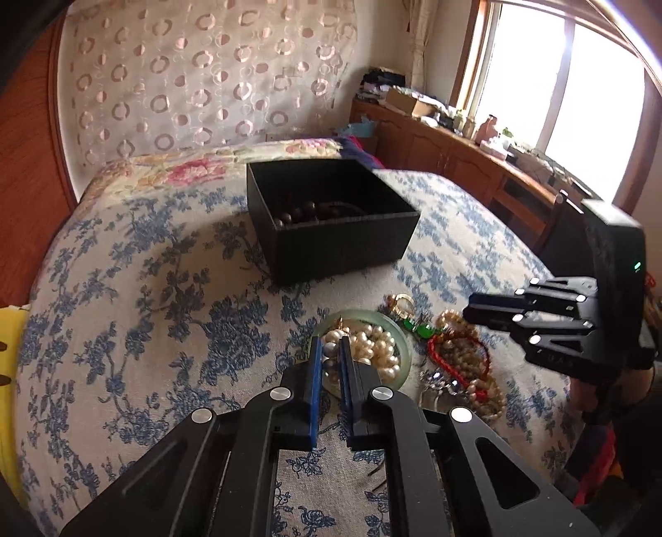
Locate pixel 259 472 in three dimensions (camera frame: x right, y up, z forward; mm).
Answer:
(-16, -44, 44)

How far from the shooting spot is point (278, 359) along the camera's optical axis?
0.159 m

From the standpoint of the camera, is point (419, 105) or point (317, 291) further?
point (419, 105)

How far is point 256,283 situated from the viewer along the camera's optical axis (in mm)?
200

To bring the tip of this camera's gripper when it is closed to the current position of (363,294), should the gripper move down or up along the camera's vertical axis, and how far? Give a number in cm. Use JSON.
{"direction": "up", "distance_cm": 2.4}

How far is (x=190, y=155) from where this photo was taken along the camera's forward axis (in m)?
1.035

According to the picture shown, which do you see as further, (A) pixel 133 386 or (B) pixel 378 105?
(B) pixel 378 105

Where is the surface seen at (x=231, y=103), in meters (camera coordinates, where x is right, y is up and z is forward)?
(-0.751, 1.351, 1.483)

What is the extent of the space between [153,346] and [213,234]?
13.0cm

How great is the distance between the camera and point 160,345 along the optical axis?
14.7cm

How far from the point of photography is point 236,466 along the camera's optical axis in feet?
0.147

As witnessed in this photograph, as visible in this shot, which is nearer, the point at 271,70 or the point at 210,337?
the point at 210,337

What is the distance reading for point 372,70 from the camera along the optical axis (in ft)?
5.236

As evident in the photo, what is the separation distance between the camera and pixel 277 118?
173.1 centimetres

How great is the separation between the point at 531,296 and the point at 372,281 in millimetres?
147

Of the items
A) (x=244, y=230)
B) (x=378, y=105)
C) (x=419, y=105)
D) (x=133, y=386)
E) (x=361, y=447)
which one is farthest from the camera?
(x=378, y=105)

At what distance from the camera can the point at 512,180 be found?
0.984 meters

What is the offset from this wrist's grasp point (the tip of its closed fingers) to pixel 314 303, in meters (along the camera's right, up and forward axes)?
(-0.012, 0.017, 0.065)

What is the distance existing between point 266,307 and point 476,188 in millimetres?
1425

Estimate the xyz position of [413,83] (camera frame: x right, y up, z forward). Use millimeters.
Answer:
(684, 1629, 1538)

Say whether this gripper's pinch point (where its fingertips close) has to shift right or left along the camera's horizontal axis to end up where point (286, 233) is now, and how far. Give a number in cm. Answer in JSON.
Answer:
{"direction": "left", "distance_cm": 2.9}

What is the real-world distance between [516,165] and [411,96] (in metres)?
0.852

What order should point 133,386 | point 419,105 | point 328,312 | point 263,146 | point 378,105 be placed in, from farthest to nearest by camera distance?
point 378,105
point 419,105
point 263,146
point 328,312
point 133,386

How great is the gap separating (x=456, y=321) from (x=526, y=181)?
1229 mm

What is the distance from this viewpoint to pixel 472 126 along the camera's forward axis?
127.9 cm

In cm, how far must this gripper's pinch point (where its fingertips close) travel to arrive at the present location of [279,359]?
4.7

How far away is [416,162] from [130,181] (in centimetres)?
166.2
